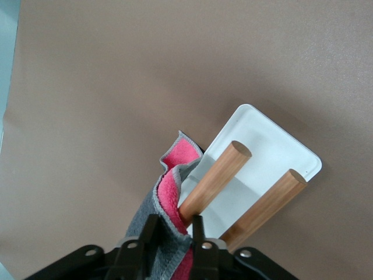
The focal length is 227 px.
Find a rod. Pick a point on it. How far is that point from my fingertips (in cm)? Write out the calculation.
Where the fingertips would meet: pixel (174, 227), depth: about 16.4 cm
Rod: pixel (212, 179), depth: about 14.7 cm
Forward = object depth - fingertip depth = 14.7 - 16.4 = -1.7 cm
Right of the fingertips: about 2.6 cm
Down from the fingertips: about -3.8 cm
Straight-line distance = sqrt(forward^2 + right^2 + down^2) = sqrt((-1.7)^2 + 2.6^2 + (-3.8)^2) = 4.9 cm
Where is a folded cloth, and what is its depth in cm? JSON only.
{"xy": [170, 195], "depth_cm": 16.6}
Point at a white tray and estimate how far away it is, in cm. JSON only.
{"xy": [263, 140], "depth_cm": 24.8}
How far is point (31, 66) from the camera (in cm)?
38.9
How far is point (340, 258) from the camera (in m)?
0.246
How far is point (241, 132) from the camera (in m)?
0.254
